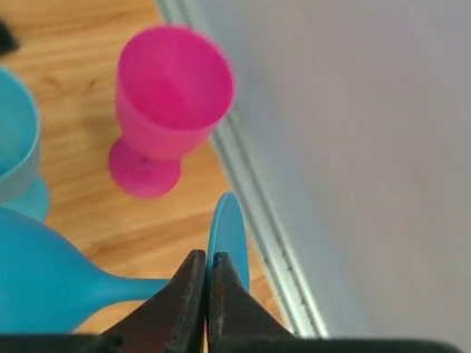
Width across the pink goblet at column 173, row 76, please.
Around 7.4 cm
